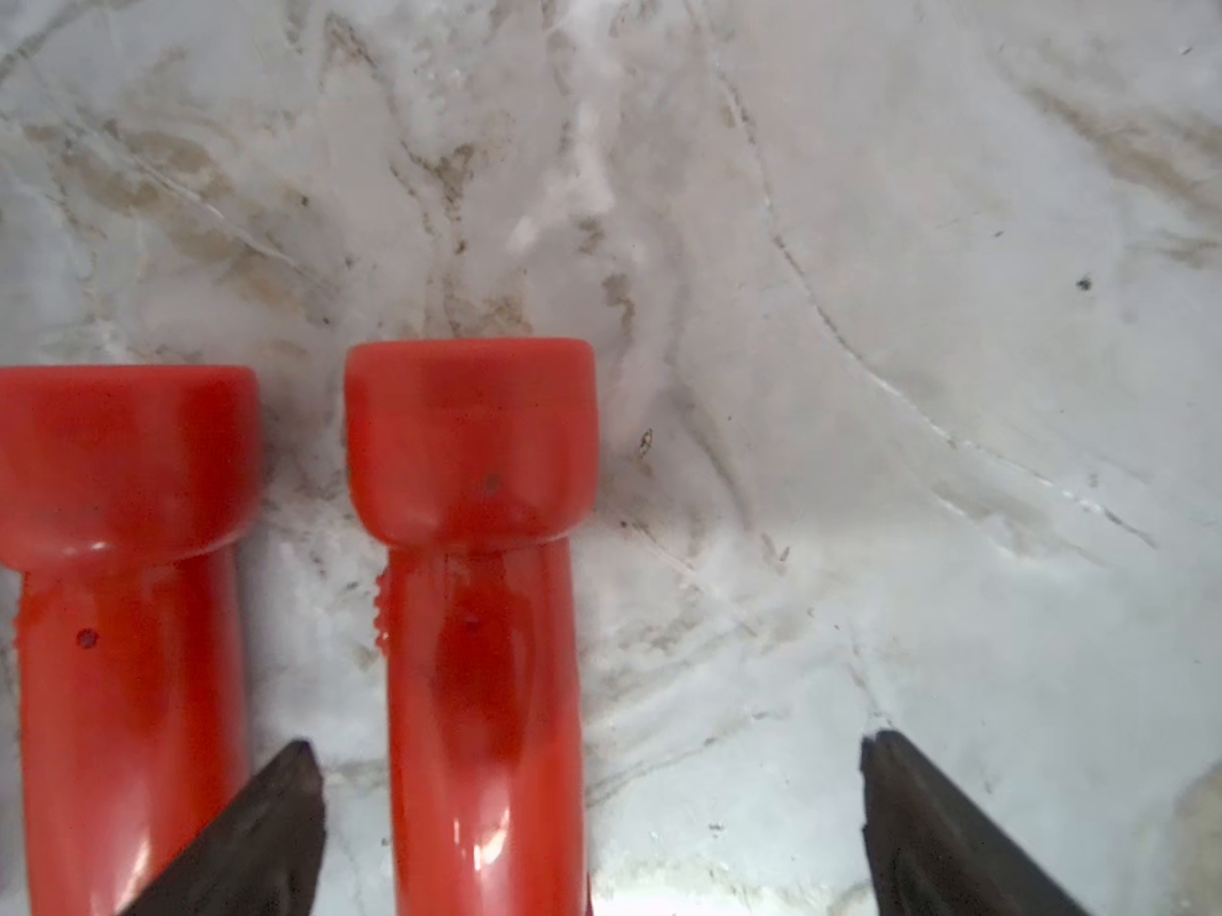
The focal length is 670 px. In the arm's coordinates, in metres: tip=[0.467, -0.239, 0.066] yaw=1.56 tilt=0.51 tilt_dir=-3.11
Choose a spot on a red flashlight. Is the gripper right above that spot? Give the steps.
Red flashlight: pixel (479, 600)
Where the gripper would land: (596, 649)
Error right in the picture ≈ -0.019 m
Error up in the picture ≈ 0.019 m
Picture right, in the arm's axes = (cos(yaw), sin(yaw)) = (cos(1.56), sin(1.56)) = (0.011, 1.000)
Picture up, in the arm's axes = (-sin(yaw), cos(yaw)) = (-1.000, 0.011)
Move = error right × picture right + error up × picture up = -0.019 × (0.011, 1.000) + 0.019 × (-1.000, 0.011) = (-0.019, -0.019) m
Goal = tip + move = (0.467, -0.239) + (-0.019, -0.019) = (0.448, -0.258) m
Distance to move = √((-0.019)² + (-0.019)²) = 0.027 m
Lined up (within 0.02 m)? 0.027 ≥ 0.02, so no
